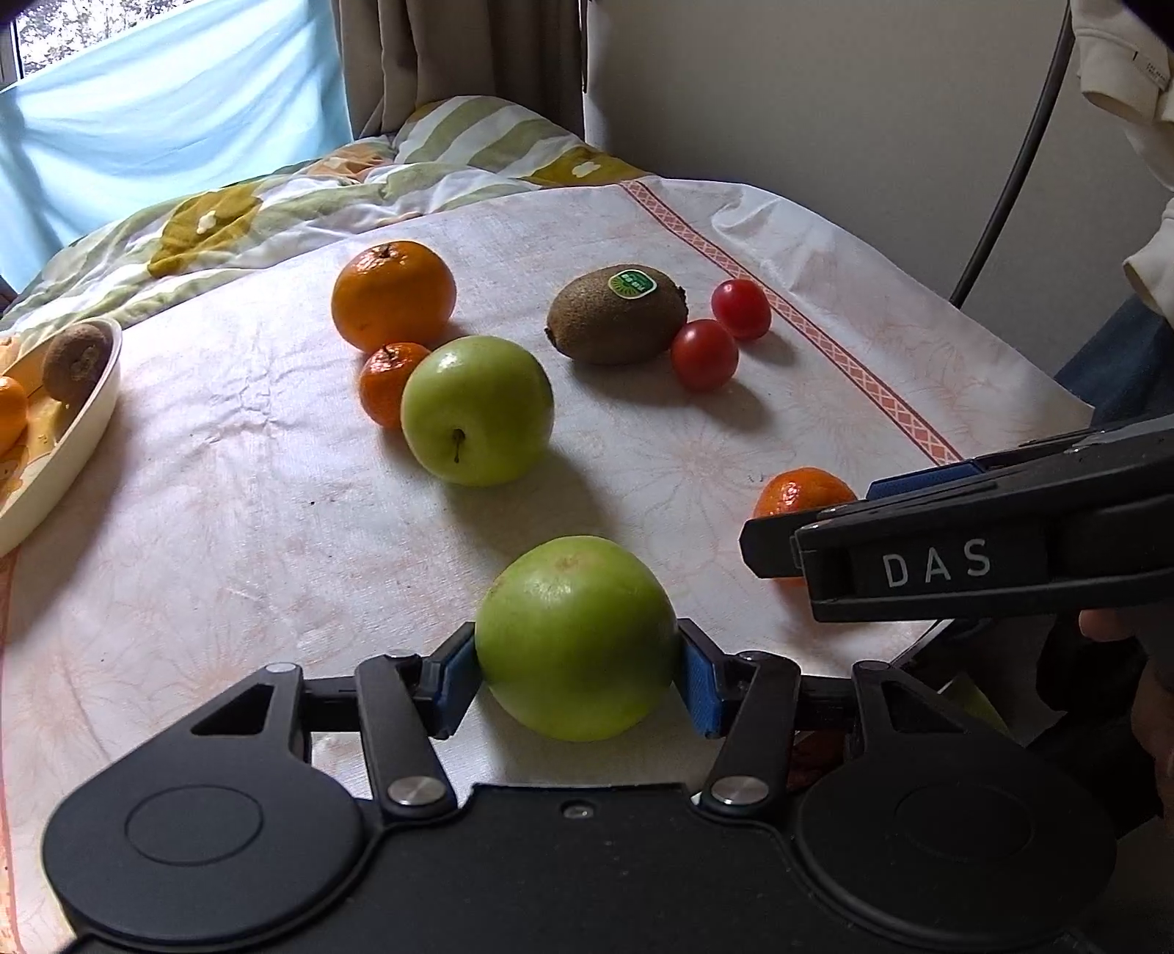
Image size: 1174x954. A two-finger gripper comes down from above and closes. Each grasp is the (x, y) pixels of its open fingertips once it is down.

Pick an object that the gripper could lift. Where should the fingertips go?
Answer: [[379, 451], [581, 420]]

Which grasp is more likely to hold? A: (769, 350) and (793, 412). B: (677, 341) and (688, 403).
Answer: B

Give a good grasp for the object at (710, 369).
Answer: [[651, 365], [749, 376]]

